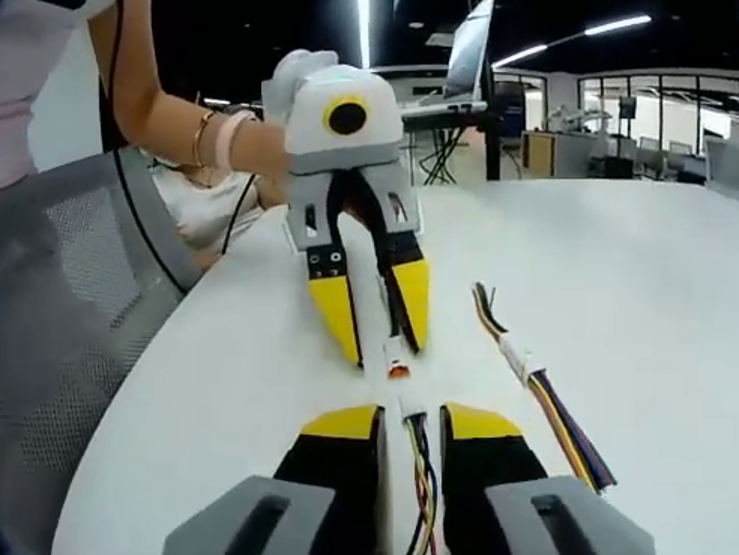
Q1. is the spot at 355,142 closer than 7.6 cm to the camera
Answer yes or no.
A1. No.

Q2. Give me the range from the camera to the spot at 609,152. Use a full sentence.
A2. The range from the camera to the spot at 609,152 is 367.0 cm.

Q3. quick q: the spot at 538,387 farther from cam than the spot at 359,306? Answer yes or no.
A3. No.

